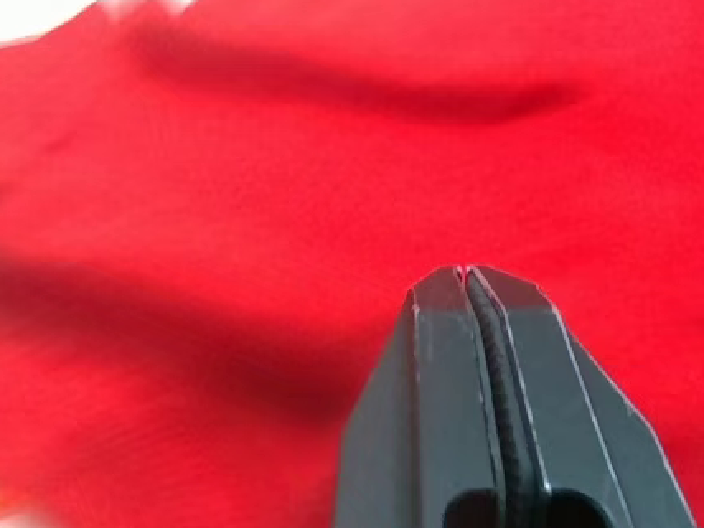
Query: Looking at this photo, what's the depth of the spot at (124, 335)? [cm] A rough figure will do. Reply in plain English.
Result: 12 cm, roughly.
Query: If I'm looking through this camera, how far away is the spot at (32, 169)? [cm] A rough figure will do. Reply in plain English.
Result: About 16 cm.
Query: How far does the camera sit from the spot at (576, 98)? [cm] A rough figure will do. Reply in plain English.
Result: It's roughly 15 cm from the lens.
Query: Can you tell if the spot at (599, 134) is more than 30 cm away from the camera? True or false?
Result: False.
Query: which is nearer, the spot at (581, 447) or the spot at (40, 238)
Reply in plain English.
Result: The closer one is the spot at (581, 447).
